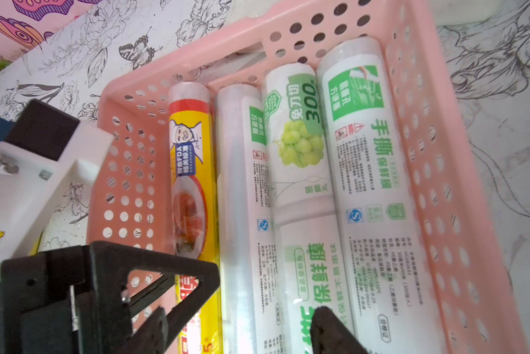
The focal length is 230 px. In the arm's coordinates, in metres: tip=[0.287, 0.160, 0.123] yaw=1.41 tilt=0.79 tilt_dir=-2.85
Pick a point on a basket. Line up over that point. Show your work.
Basket: pixel (304, 24)
Spot straight below the gripper: (282, 292)
Gap right in the picture ≈ 0.029 m
Gap up in the picture ≈ 0.173 m
Picture right, in the arm's axes = (cos(yaw), sin(yaw)) = (cos(1.41), sin(1.41)) = (0.160, 0.987)
Picture up, in the arm's axes = (-sin(yaw), cos(yaw)) = (-0.987, 0.160)
Move = gap right × picture right + gap up × picture up = 0.029 × (0.160, 0.987) + 0.173 × (-0.987, 0.160) = (-0.166, 0.056) m
Target = tip + move = (0.287, 0.160) + (-0.166, 0.056) = (0.121, 0.216) m
Length of the move = √((-0.166)² + 0.056²) = 0.175 m
Already lined up (within 0.02 m)? 0.175 ≥ 0.02, so no
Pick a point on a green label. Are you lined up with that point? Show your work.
Green label: pixel (353, 87)
Spot straight below the gripper: (282, 292)
Gap right in the picture ≈ 0.057 m
Gap up in the picture ≈ 0.131 m
Picture right, in the arm's axes = (cos(yaw), sin(yaw)) = (cos(1.41), sin(1.41)) = (0.160, 0.987)
Picture up, in the arm's axes = (-sin(yaw), cos(yaw)) = (-0.987, 0.160)
Move = gap right × picture right + gap up × picture up = 0.057 × (0.160, 0.987) + 0.131 × (-0.987, 0.160) = (-0.120, 0.077) m
Target = tip + move = (0.287, 0.160) + (-0.120, 0.077) = (0.167, 0.237) m
Length of the move = √((-0.120)² + 0.077²) = 0.143 m
Lined up (within 0.02 m)? 0.143 ≥ 0.02, so no
